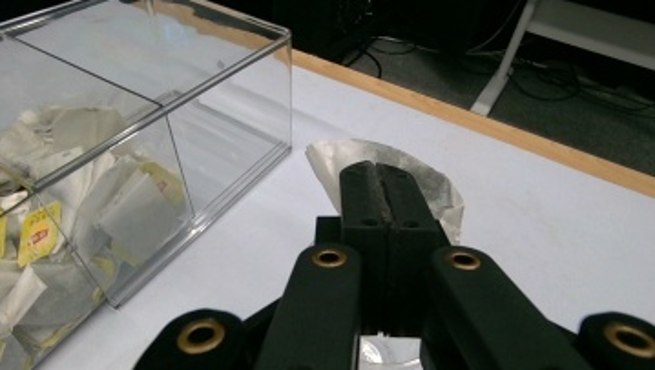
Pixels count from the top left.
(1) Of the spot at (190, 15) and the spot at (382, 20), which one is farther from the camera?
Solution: The spot at (382, 20).
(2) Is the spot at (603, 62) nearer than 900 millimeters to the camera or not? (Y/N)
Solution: N.
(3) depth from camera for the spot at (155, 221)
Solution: 251 millimeters.
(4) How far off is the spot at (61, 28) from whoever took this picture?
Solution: 294 millimeters.
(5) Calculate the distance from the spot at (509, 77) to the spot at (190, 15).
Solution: 1754 millimeters.
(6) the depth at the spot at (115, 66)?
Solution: 346 millimeters.
